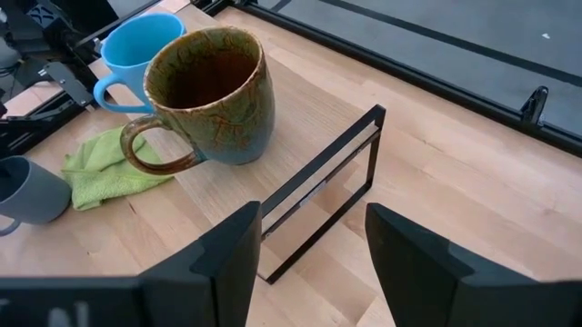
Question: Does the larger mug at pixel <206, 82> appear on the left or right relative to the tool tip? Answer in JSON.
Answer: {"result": "left"}

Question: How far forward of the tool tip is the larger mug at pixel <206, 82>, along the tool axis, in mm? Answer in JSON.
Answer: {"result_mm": 199}

